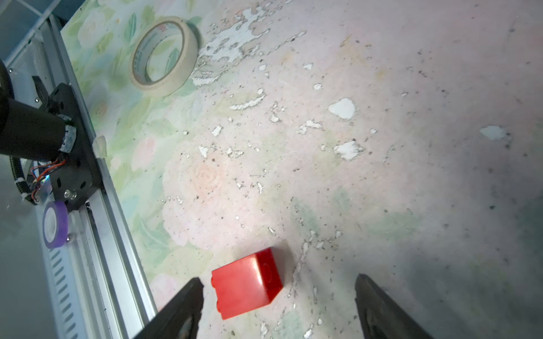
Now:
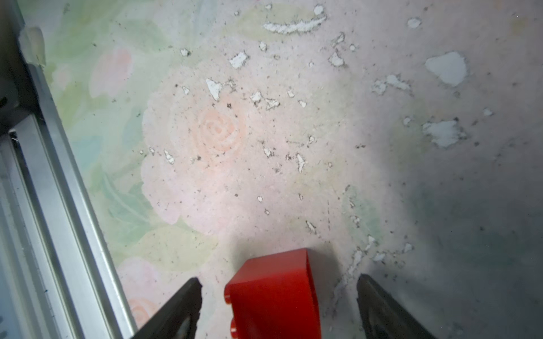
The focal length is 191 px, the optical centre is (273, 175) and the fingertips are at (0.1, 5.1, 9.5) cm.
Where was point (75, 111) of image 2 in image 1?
[123, 182]
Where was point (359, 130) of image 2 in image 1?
[294, 159]
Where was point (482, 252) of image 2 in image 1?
[390, 228]
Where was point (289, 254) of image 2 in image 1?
[258, 252]
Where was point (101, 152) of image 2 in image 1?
[138, 205]
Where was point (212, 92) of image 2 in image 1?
[202, 153]
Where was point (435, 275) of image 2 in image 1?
[361, 252]
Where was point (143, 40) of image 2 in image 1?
[161, 130]
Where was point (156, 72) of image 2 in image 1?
[169, 148]
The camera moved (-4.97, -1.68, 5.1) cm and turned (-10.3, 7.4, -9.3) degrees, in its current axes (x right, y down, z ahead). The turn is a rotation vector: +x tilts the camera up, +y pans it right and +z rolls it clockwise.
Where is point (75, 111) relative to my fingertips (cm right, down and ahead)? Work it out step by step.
In image 1: (123, 182)
Lens distortion: small
Corrected for the turn = (123, 182) rotated by (10.3, -7.4, 9.3) degrees = (78, 116)
Disparity in y = 116 - 111 = 5 px, too small to triangulate
Depth ≈ 14.8 cm
Right of the camera ≈ -15.5 cm
Down from the camera ≈ -4.7 cm
Offset = (right, down, depth) - fingertips = (-15.5, -4.7, 14.8) - (0.1, 5.1, 9.5) = (-15.6, -9.8, 5.3) cm
Would the fingertips close on that exact spot? no
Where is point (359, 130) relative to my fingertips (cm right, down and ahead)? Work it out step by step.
In image 1: (294, 159)
Lens distortion: small
Corrected for the turn = (294, 159) rotated by (10.3, -7.4, 9.3) degrees = (275, 126)
Disparity in x = 275 - 359 = -84 px
Pixels from centre = 275 - 273 = 2 px
Depth = (focal length · move right - pixels from centre · move ahead) / disparity = (191 · (-4.97) - 2 · 5.1) / (-84) = (-949.27 - 10.2) / (-84) = -959.47 / (-84) = 11.4 cm
Right of the camera ≈ 5.1 cm
Down from the camera ≈ -2.5 cm
Offset = (right, down, depth) - fingertips = (5.1, -2.5, 11.4) - (0.1, 5.1, 9.5) = (5.0, -7.6, 1.9) cm
Would the fingertips close on that exact spot? no
